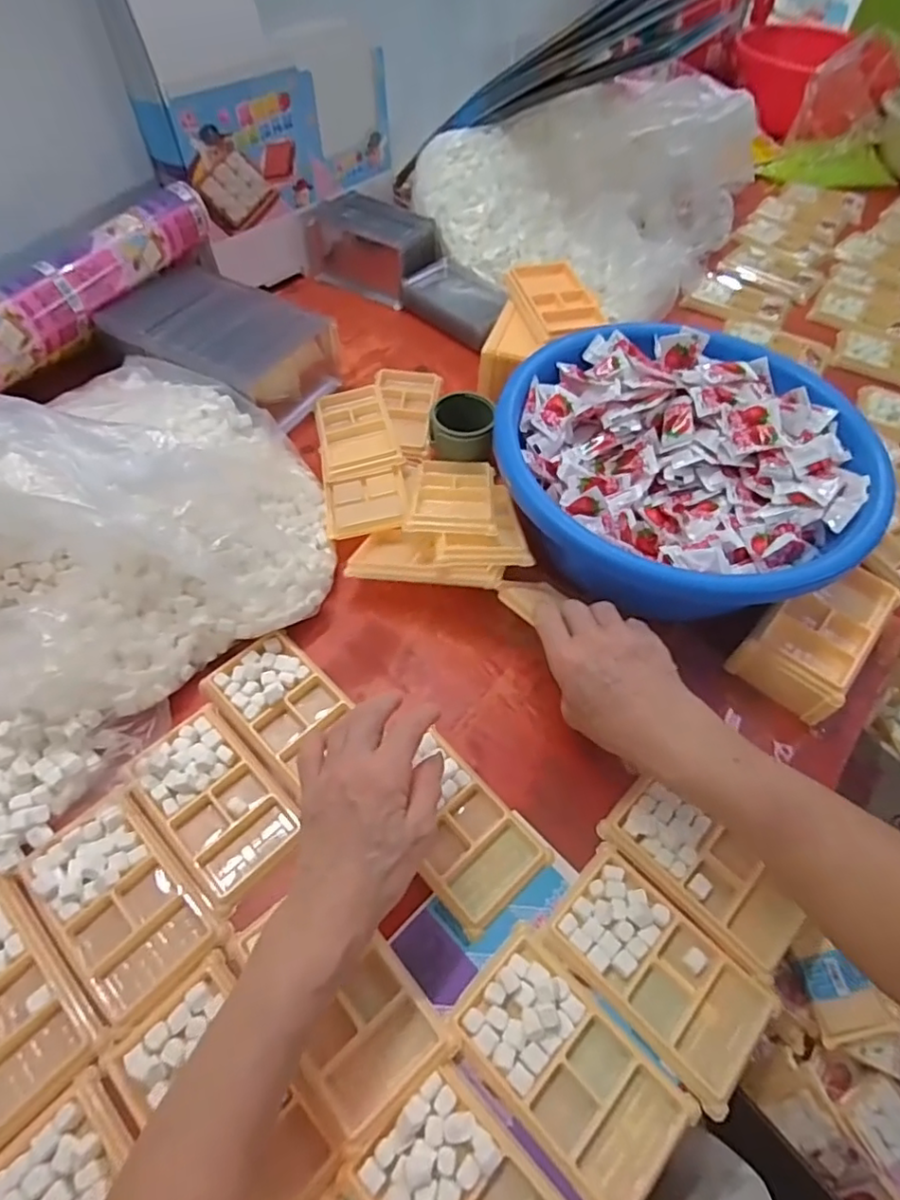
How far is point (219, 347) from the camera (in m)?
0.65
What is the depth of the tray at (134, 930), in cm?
41.0
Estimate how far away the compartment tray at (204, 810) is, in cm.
44.5
